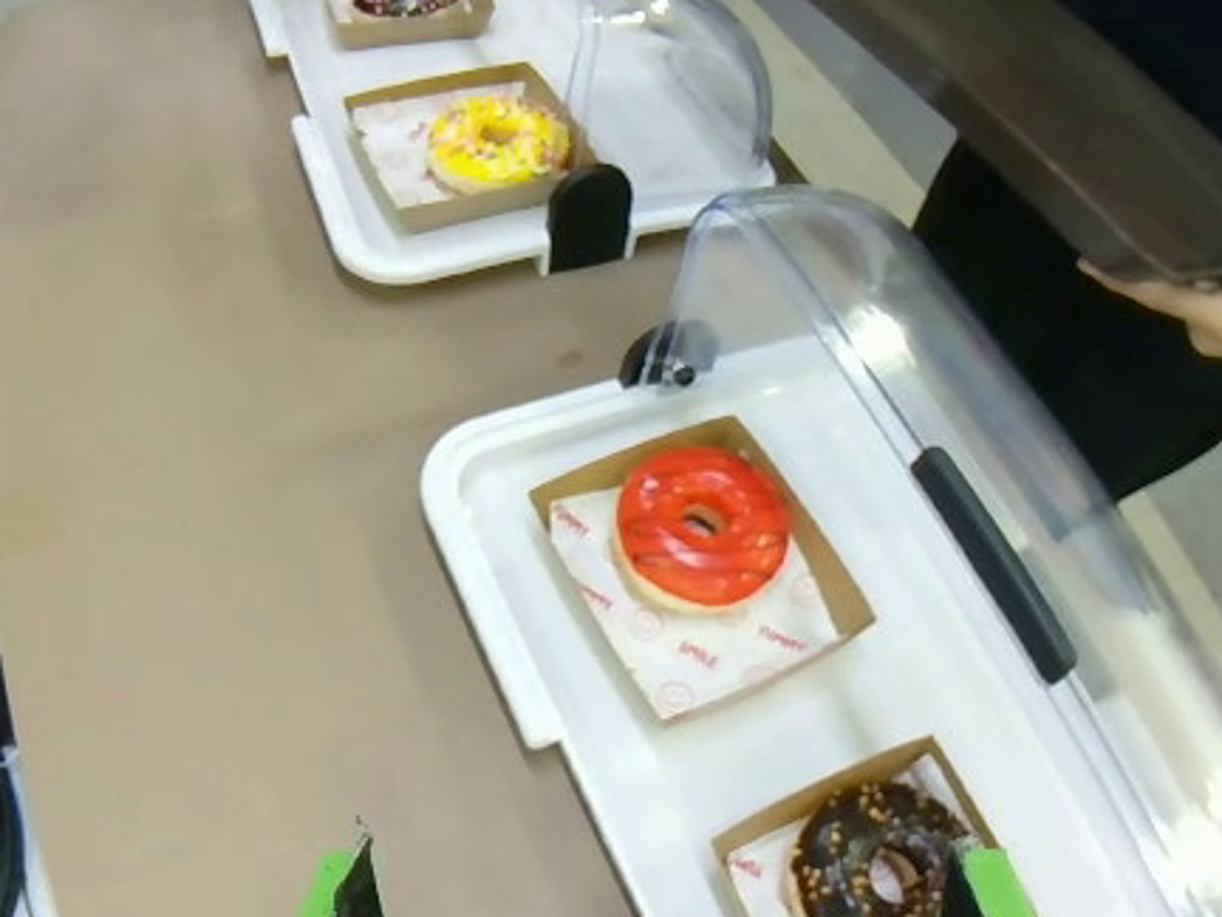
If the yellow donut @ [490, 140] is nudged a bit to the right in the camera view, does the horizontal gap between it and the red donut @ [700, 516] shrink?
yes
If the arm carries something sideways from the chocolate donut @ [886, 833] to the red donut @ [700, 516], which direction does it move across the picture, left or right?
left
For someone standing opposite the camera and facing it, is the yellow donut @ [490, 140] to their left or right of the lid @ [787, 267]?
right
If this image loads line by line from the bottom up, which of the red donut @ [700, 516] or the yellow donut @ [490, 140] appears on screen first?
the red donut
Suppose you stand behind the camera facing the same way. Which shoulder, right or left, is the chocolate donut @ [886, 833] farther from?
left
